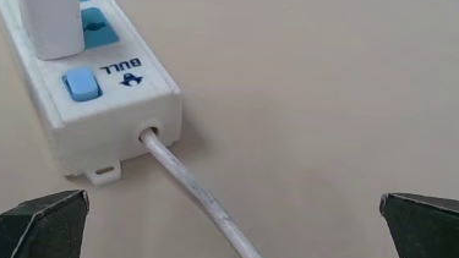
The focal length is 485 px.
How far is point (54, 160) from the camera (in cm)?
19.5
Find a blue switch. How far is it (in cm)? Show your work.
Position in the image: (82, 85)
Endpoints: (67, 90), (96, 77)
Span in pixels = sqrt((96 - 67)**2 + (90 - 77)**2) = 32 px
Actual span ~ 1.3 cm
Depth = focal length * actual span / span in pixels = 485 * 1.3 / 32 = 19.7 cm
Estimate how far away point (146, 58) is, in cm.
20.6
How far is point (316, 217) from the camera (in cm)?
19.4
